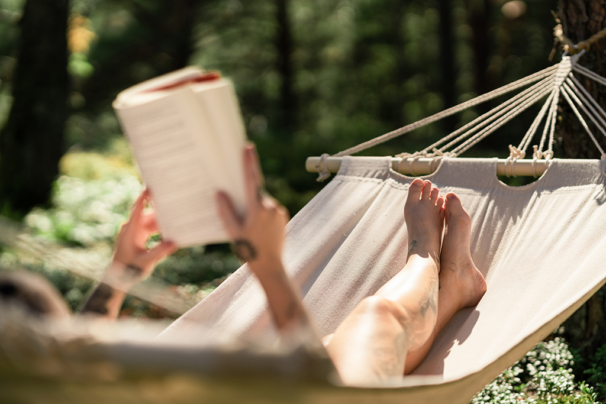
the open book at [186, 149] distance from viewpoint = 84.2 centimetres
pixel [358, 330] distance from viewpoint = 106.3 centimetres
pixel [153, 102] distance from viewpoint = 82.9 centimetres
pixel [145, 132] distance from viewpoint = 84.4 centimetres
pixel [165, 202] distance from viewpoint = 85.8 centimetres
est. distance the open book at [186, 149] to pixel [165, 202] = 6.8 centimetres
